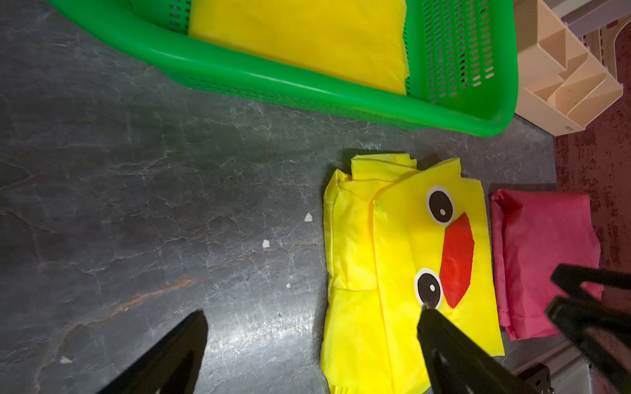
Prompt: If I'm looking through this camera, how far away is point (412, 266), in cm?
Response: Estimated at 26.1 centimetres.

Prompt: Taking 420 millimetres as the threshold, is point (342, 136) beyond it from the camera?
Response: no

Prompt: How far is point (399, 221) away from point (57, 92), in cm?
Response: approx 30.7 centimetres

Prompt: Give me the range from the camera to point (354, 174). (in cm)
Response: Approximately 23.8 centimetres.

